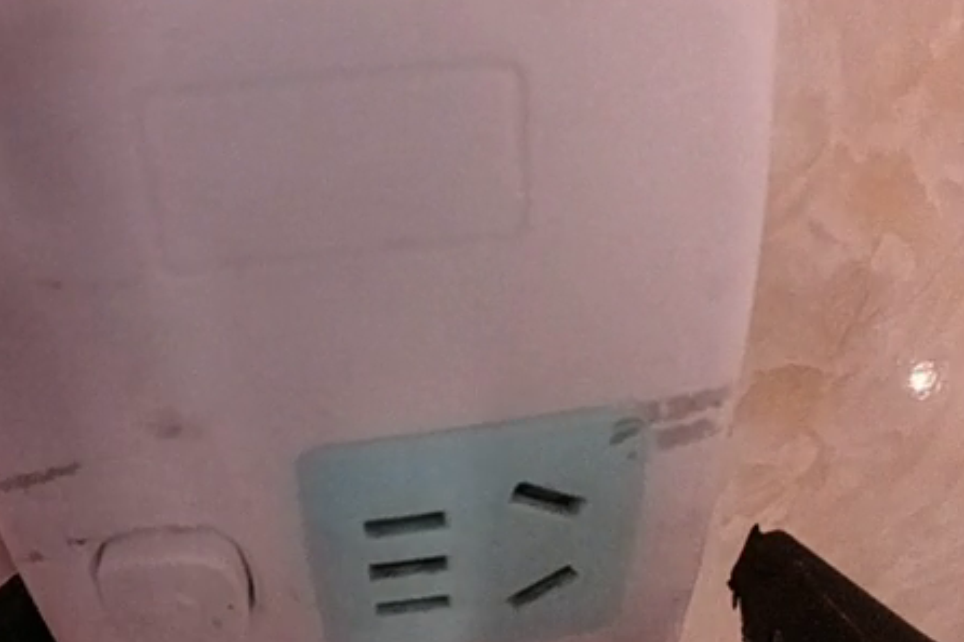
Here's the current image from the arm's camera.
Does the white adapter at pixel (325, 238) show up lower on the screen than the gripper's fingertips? no
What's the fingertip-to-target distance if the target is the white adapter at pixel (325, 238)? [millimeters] 61 mm
